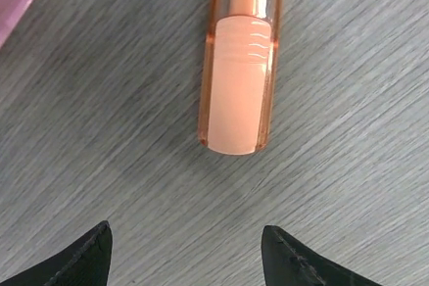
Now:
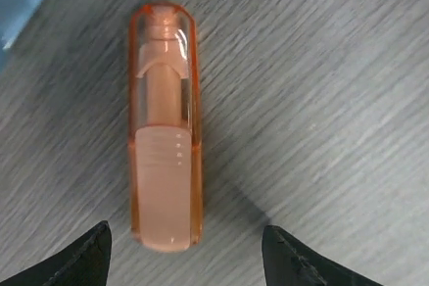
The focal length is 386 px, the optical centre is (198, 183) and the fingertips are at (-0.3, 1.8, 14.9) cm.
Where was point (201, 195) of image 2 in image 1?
[272, 98]
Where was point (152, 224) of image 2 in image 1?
[220, 125]
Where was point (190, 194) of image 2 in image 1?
[263, 93]
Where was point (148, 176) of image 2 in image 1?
[223, 72]
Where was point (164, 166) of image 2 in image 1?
[240, 61]
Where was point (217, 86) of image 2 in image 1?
out of view
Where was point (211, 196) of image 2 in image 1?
[278, 103]
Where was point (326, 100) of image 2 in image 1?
[405, 3]
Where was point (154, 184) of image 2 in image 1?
[228, 81]
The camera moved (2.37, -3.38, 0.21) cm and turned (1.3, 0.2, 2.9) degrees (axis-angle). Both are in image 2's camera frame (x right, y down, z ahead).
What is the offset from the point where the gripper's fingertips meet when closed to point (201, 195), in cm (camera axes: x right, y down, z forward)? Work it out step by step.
In image 1: (272, 98)
Lens distortion: small
With the camera's turn undone = (272, 98) rotated by (-1.3, -0.2, -2.9) degrees = (266, 104)
Shift in y = 104 - 195 = -91 px
Pixels from centre = 104 - 183 = -79 px
Depth = (focal length · move down - pixels from centre · move ahead) / shift = (386 · (-3.38) - (-79) · 0.21) / (-91) = (-1304.68 - (-16.59)) / (-91) = -1288.09 / (-91) = 14.2 cm
Right of the camera = (x - centre x) · depth / focal length = (201 - 198) · 14.2 / 386 = 0.1 cm
Down from the camera = (y - centre y) · depth / focal length = (195 - 183) · 14.2 / 386 = 0.4 cm
Offset = (right, down, depth) - fingertips = (0.1, 0.4, 14.2) - (-0.3, 1.8, 14.9) = (0.4, -1.4, -0.7) cm
Would the fingertips close on that exact spot? maybe
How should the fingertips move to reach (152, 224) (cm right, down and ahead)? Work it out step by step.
In image 1: (220, 125)
Lens distortion: small
With the camera's turn undone = (220, 125) rotated by (-1.3, -0.2, -2.9) degrees = (216, 133)
Shift in y = 133 - 224 = -91 px
Pixels from centre = 133 - 183 = -50 px
Depth = (focal length · move down - pixels from centre · move ahead) / shift = (386 · (-3.38) - (-50) · 0.21) / (-91) = (-1304.68 - (-10.5)) / (-91) = -1294.18 / (-91) = 14.2 cm
Right of the camera = (x - centre x) · depth / focal length = (152 - 198) · 14.2 / 386 = -1.7 cm
Down from the camera = (y - centre y) · depth / focal length = (224 - 183) · 14.2 / 386 = 1.5 cm
Offset = (right, down, depth) - fingertips = (-1.7, 1.5, 14.2) - (-0.3, 1.8, 14.9) = (-1.4, -0.3, -0.7) cm
Would the fingertips close on that exact spot? yes
